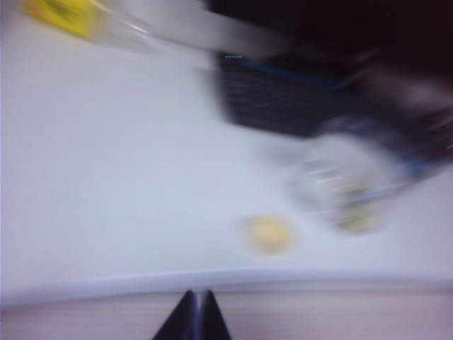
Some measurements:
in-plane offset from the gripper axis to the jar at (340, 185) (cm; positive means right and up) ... 12.7, -10.9
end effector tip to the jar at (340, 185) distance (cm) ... 29.4
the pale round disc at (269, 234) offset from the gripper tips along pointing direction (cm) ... 14.2
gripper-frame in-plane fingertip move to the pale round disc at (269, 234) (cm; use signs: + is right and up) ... 3.8, -9.5
